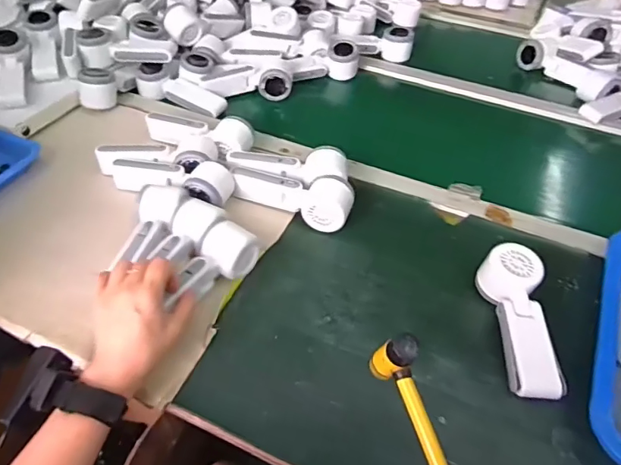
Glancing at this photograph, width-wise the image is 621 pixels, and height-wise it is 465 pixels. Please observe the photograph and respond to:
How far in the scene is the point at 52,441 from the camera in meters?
0.381

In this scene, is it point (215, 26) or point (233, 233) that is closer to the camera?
point (233, 233)

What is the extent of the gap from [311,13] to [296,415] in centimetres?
83.2

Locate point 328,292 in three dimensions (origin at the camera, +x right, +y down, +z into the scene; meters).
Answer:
(0.020, 0.071, 0.563)

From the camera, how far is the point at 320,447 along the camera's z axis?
452 mm

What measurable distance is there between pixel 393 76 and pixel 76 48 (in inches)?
23.97

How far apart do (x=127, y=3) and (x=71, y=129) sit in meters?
0.303

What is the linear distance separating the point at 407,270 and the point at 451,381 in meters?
0.140

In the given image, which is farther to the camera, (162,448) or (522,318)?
(162,448)

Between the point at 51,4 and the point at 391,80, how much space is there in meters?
0.687

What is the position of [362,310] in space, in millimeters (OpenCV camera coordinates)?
(58, 88, 547)

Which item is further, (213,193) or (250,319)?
(213,193)

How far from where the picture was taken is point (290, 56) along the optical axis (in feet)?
3.030

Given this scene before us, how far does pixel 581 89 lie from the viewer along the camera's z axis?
3.069 ft

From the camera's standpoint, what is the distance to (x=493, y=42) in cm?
155.7

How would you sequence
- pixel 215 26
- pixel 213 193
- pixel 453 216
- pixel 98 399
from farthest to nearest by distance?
pixel 215 26 > pixel 453 216 > pixel 213 193 > pixel 98 399

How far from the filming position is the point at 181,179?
62.6 cm

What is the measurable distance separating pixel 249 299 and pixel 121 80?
48.4 cm

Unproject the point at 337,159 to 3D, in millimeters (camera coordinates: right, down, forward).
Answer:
(37, -101, 667)

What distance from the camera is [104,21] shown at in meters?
0.839

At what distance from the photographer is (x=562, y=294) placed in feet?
1.930

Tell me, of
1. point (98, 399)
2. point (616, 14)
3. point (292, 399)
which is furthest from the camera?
point (616, 14)

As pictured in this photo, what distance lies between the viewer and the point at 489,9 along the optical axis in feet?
4.168
